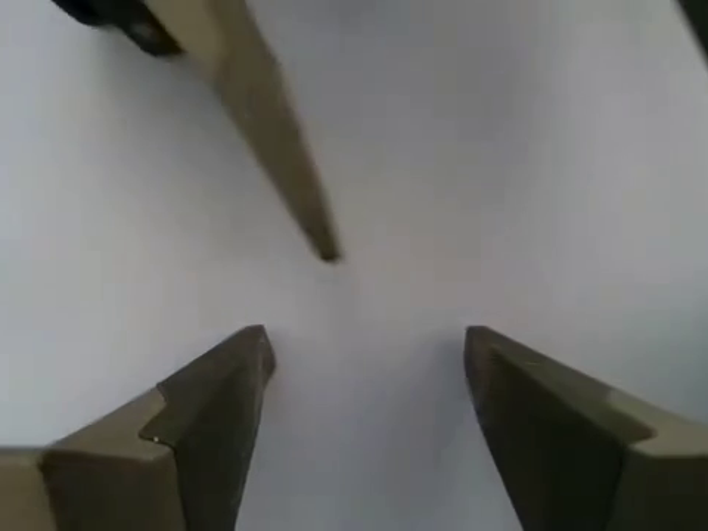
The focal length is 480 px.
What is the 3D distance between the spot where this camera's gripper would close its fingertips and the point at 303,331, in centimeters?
1.7

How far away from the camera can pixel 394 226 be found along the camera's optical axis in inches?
4.95

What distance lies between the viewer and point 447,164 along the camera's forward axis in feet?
0.432

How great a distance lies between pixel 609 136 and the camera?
0.138 meters

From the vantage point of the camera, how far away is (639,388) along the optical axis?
119mm

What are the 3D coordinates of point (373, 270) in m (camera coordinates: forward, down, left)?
(0.122, 0.001, -0.005)

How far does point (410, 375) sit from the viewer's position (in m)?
0.116

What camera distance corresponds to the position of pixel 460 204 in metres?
0.129

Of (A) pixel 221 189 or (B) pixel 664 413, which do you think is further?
(A) pixel 221 189

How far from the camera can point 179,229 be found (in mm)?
120

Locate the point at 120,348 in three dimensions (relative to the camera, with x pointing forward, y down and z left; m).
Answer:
(0.111, 0.020, 0.057)

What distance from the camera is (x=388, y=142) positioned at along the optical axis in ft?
0.432

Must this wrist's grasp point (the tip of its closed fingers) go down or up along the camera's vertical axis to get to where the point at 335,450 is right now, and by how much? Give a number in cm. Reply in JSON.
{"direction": "down", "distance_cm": 2.3}

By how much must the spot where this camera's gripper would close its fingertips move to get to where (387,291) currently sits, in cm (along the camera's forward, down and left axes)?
(1.2, -1.3, -0.6)

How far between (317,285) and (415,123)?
0.053 meters

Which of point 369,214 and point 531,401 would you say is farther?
point 369,214

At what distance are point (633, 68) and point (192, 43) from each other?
4.95 inches

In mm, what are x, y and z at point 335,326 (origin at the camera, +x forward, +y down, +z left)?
(118, 15, 5)

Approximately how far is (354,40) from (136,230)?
81 mm

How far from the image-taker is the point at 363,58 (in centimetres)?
13.7

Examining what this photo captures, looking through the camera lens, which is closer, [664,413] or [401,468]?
[664,413]

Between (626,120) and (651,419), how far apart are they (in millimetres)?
102

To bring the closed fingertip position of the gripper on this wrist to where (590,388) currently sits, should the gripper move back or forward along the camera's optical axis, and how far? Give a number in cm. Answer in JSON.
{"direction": "back", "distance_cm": 3.4}

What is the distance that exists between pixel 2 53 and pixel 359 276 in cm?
11.8

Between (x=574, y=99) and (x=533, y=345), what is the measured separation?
0.072m
